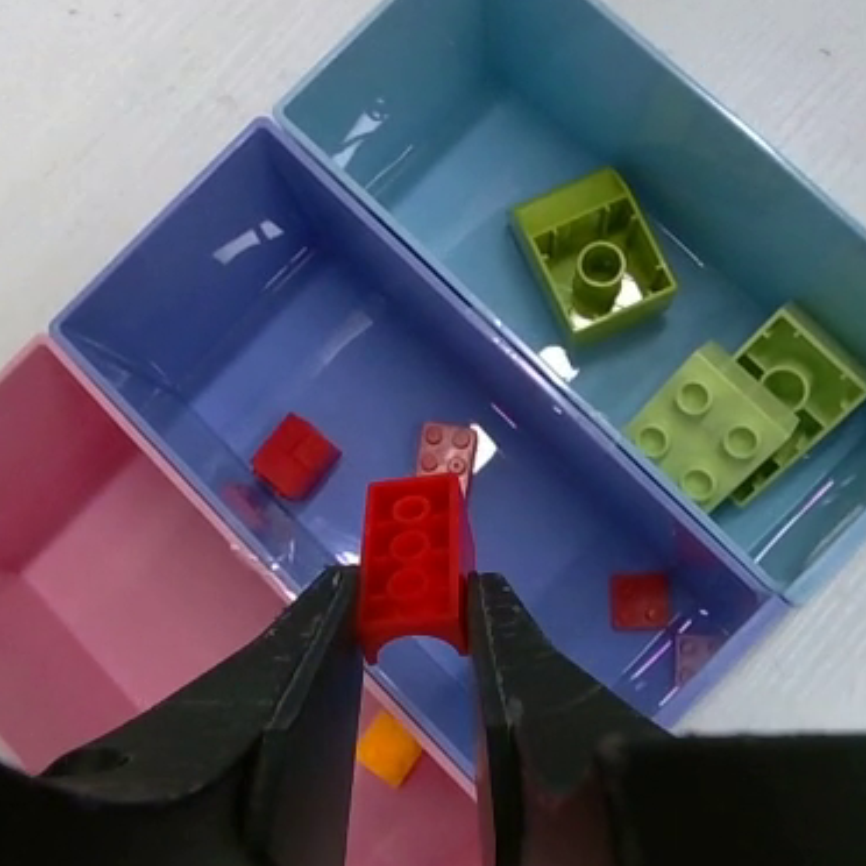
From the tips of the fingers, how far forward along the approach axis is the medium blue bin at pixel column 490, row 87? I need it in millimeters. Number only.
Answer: 188
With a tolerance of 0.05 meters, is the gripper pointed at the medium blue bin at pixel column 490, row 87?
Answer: yes
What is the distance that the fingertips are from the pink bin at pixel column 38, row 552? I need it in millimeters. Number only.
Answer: 178
